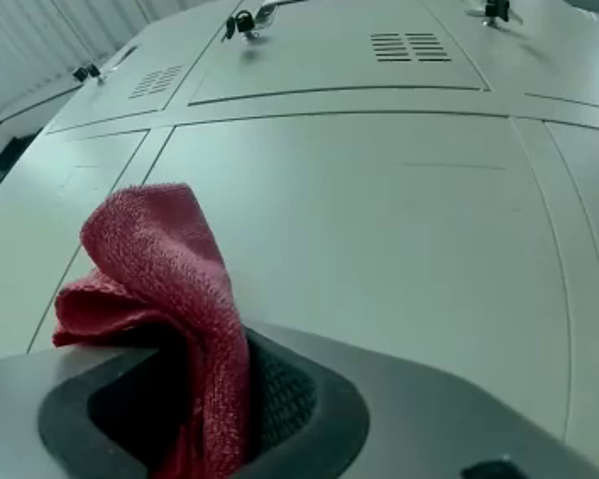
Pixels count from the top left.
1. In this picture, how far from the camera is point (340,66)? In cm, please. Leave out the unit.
20.1
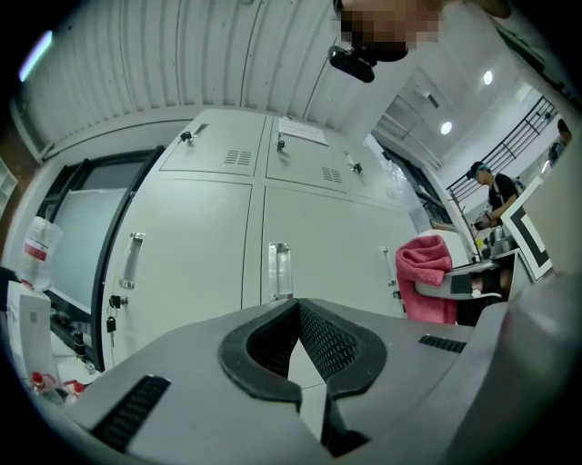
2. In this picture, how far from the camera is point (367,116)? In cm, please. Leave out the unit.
108.4
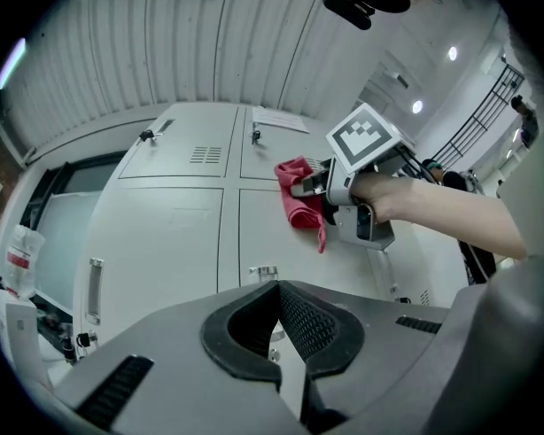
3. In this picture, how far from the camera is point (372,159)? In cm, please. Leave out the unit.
10.6
